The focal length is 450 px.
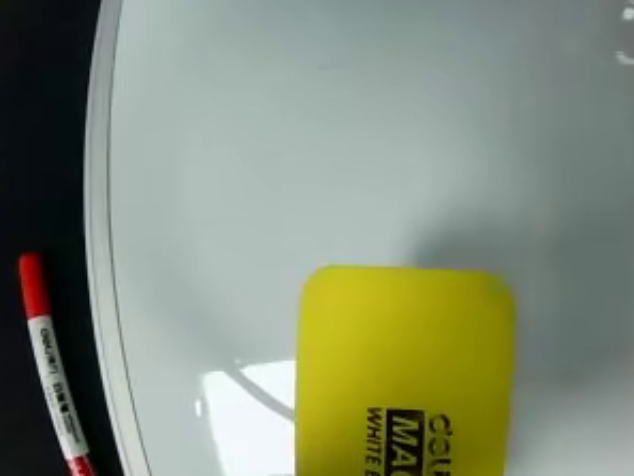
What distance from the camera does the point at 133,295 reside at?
209mm

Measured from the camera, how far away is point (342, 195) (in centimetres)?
19.3

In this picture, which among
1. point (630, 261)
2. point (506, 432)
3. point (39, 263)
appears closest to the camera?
point (506, 432)

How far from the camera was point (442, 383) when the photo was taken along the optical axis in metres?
0.085

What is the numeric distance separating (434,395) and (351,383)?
17 mm

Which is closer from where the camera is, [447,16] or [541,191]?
[541,191]

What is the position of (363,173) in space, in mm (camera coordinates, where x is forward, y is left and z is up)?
(193, -20, 28)

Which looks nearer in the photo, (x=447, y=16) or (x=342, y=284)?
(x=342, y=284)

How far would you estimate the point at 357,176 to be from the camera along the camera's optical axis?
193 mm

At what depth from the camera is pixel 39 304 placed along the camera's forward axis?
22.1 cm

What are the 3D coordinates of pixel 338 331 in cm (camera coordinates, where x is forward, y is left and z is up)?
(9.2, -0.4, -1.9)

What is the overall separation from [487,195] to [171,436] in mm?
183

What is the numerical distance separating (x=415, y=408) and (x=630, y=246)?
0.146 m

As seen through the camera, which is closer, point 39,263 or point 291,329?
point 291,329

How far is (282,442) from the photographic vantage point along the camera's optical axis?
0.603 feet

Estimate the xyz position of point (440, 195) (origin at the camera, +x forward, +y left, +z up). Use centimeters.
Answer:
(18.5, -5.1, 1.9)

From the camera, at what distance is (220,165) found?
20.7 cm

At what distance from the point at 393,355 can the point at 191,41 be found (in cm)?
20.7

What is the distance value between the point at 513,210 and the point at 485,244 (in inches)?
0.77

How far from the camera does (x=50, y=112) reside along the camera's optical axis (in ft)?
0.809

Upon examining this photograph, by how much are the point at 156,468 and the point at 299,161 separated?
164 millimetres

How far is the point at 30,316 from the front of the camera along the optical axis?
21.8cm

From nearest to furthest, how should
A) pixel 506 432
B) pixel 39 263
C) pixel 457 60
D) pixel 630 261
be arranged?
1. pixel 506 432
2. pixel 630 261
3. pixel 457 60
4. pixel 39 263
